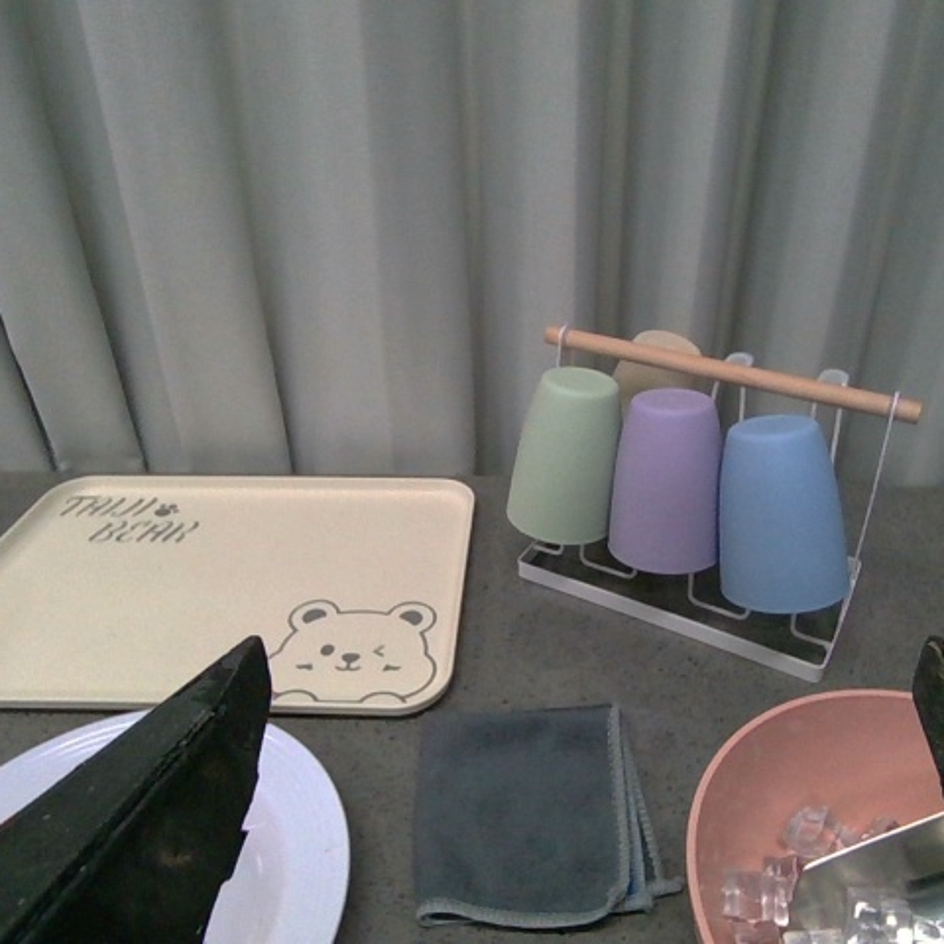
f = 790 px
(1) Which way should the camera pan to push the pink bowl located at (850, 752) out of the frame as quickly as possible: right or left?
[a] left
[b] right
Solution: [a] left
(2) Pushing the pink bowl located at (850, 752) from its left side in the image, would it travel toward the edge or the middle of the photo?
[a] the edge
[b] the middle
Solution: [a] the edge
